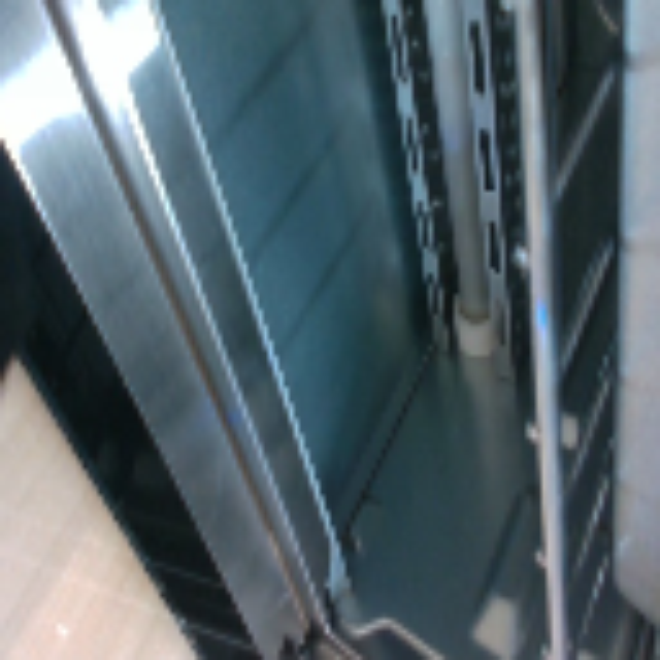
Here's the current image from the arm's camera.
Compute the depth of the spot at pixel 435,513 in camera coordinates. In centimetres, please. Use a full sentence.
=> The distance between the camera and the spot at pixel 435,513 comes out to 19.6 cm.
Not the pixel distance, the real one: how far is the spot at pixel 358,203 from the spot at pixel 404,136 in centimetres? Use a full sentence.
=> Taking depth into account, the spot at pixel 358,203 and the spot at pixel 404,136 are 2.5 cm apart.
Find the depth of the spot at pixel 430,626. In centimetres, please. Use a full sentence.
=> The image puts the spot at pixel 430,626 at a depth of 17.9 cm.
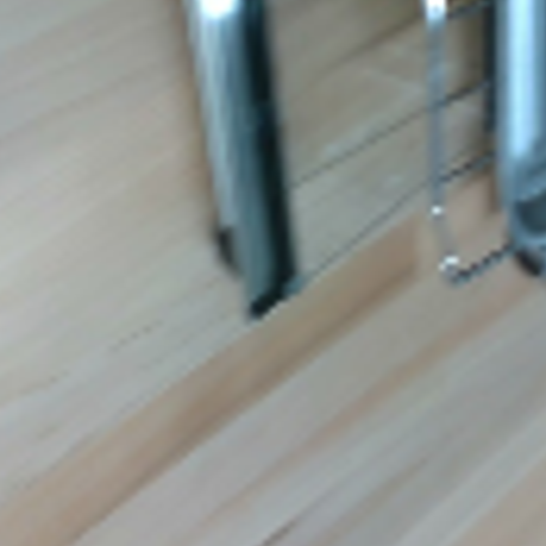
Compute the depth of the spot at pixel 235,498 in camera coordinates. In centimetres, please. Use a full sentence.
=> The distance between the camera and the spot at pixel 235,498 comes out to 44.1 cm.
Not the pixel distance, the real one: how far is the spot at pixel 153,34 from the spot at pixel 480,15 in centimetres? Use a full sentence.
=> Taking depth into account, the spot at pixel 153,34 and the spot at pixel 480,15 are 18.9 cm apart.
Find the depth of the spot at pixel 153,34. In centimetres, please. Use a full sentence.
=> The image puts the spot at pixel 153,34 at a depth of 33.6 cm.
